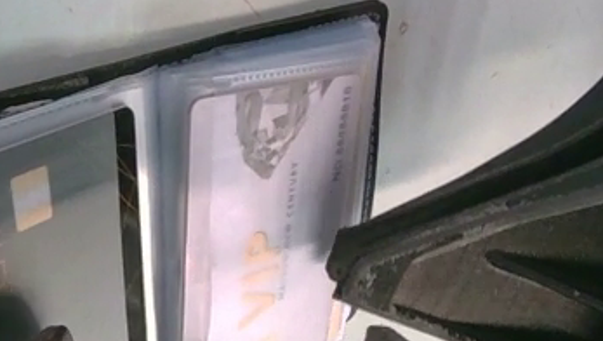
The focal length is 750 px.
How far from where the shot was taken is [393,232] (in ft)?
0.644

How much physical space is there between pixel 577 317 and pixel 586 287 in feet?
0.035

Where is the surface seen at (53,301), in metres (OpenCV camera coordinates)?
(-0.050, 0.026, 0.144)

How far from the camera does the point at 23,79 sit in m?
0.137

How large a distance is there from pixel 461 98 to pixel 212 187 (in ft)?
0.465

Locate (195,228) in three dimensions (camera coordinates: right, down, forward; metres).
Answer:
(-0.024, 0.013, 0.166)

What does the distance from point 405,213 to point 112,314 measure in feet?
0.267

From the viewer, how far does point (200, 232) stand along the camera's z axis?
0.168 metres

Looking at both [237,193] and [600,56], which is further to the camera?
[600,56]

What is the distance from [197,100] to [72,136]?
0.029m

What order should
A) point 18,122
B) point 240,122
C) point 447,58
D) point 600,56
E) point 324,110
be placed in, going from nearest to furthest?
point 18,122, point 240,122, point 324,110, point 447,58, point 600,56

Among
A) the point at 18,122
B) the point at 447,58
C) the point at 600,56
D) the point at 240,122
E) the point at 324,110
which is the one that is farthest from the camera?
the point at 600,56

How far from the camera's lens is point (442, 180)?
0.290 metres

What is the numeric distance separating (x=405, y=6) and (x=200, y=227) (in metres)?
0.105

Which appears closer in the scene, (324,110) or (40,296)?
(40,296)

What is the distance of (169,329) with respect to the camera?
174mm

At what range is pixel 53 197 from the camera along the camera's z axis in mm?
138

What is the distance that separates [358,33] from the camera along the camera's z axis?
0.201 meters

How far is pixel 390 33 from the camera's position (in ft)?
0.762

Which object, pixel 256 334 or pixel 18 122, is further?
pixel 256 334

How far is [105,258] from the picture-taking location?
0.152 m

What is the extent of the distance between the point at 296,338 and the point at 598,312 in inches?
3.16

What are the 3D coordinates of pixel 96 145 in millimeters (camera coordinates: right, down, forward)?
(-40, -5, 143)
